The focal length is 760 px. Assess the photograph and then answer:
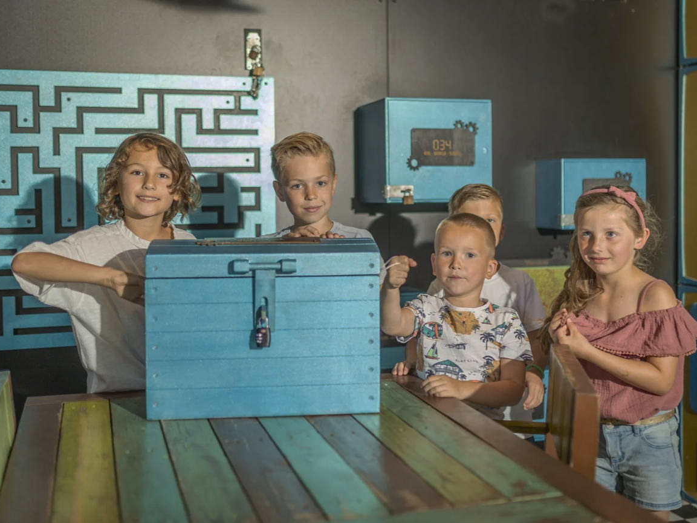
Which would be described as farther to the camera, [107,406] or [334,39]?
[334,39]

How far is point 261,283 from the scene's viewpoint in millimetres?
1705

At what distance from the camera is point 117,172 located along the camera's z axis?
2431 millimetres

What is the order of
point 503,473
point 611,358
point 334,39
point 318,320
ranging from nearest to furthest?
point 503,473
point 318,320
point 611,358
point 334,39

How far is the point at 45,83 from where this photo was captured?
134 inches

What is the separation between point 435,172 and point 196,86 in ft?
3.94

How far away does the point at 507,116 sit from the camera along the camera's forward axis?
4.06 m

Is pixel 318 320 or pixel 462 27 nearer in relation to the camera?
pixel 318 320

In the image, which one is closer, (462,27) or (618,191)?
(618,191)

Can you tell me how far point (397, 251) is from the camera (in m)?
3.91

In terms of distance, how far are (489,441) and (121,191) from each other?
1441 mm

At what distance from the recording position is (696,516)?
379 centimetres

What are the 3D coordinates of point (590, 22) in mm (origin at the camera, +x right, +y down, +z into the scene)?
(1325, -1308, 4163)

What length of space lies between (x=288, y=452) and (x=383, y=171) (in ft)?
7.41

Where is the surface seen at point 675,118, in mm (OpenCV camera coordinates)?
(1871, -816, 4355)

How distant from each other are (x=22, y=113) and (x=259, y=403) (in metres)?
2.28

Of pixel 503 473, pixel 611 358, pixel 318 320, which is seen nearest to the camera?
pixel 503 473

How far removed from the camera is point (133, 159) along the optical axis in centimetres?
240

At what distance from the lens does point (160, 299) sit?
5.59 feet

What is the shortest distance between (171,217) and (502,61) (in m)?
2.20

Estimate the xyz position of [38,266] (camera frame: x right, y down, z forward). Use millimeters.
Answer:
(-830, 13, 2049)

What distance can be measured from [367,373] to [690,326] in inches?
42.8

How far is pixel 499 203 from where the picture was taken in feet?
10.0
